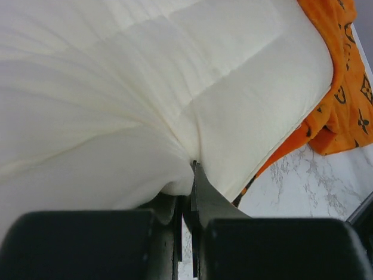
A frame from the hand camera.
lens-to-surface at (214, 71) distance	7 inches.
more remote of the pillow at (175, 86) and the surface at (11, 148)	The pillow at (175, 86).
spatial distance the surface at (60, 44) to the pillow at (175, 86)	3 inches.
the surface at (280, 121) distance from viewpoint	7 inches.
depth of the surface at (300, 182)	14 inches.
the surface at (196, 32) depth value	7 inches.
estimated 3D distance, the surface at (300, 182) to the surface at (214, 71)	11 inches.
nearest to cam (the surface at (60, 44)|the surface at (150, 243))	The surface at (150, 243).
